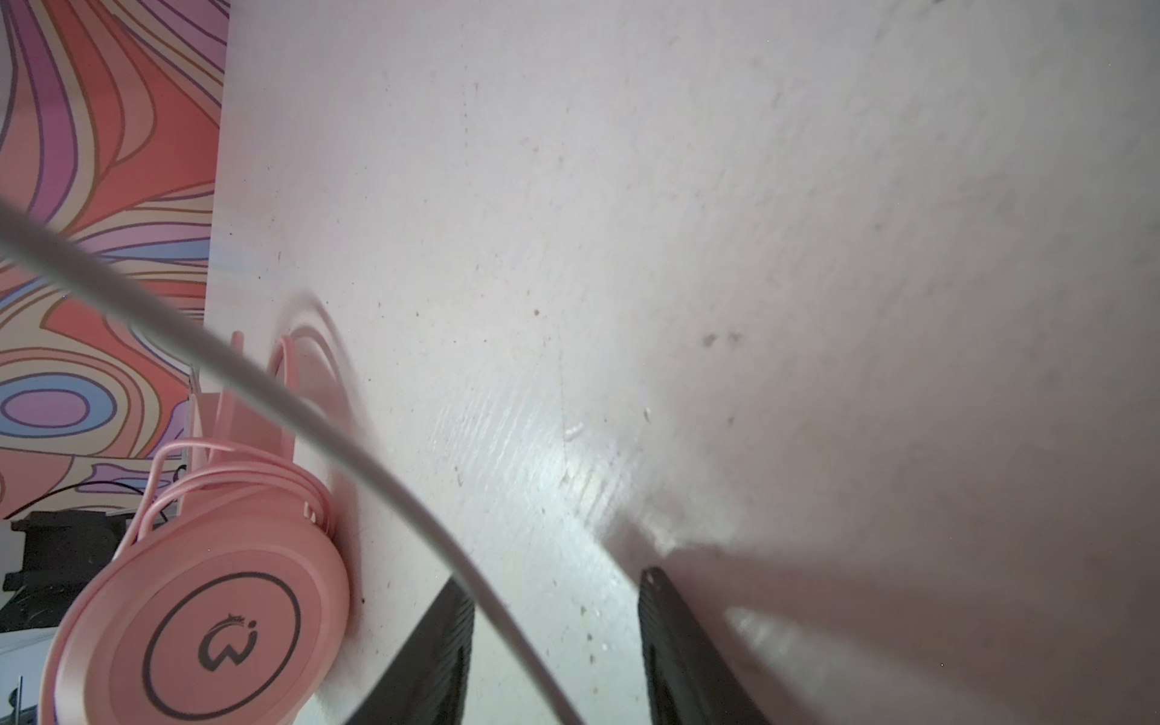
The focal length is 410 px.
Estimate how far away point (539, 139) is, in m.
0.123
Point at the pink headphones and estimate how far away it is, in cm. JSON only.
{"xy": [203, 628], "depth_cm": 16.9}
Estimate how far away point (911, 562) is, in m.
0.066
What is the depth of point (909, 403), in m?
0.066
